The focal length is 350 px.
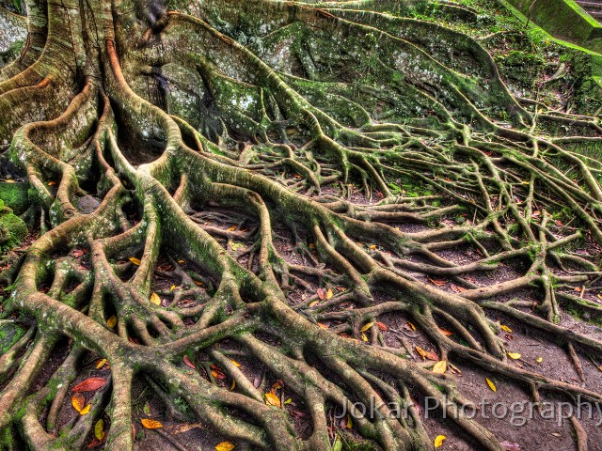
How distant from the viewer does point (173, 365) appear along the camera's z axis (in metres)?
2.54

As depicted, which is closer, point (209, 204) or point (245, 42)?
point (209, 204)

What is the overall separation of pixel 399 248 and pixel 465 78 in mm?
5350

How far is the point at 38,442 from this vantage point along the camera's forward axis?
2.05 metres

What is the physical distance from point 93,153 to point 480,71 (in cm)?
793

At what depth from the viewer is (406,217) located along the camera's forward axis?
4756mm

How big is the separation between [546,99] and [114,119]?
851 cm

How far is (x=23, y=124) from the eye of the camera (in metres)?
4.25

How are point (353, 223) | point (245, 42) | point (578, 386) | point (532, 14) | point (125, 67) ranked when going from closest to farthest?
point (578, 386), point (353, 223), point (125, 67), point (245, 42), point (532, 14)

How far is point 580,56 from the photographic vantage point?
820 centimetres

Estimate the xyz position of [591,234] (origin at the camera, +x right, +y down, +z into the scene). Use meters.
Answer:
(3.97, 0.12, 4.96)

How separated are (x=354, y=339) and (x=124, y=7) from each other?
5585 millimetres

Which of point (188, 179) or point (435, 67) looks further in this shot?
point (435, 67)

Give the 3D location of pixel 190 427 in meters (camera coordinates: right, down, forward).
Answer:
(-0.76, 1.39, 2.40)

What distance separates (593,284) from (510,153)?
2654 millimetres

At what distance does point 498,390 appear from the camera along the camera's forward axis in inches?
119

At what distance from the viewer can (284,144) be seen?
5873mm

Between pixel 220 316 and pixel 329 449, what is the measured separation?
4.35ft

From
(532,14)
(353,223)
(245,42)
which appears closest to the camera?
(353,223)

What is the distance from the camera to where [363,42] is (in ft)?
24.2

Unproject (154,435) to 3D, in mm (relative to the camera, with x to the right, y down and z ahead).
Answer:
(-983, 1410, 2337)

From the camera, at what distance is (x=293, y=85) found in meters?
6.68

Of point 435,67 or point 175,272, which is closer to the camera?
point 175,272
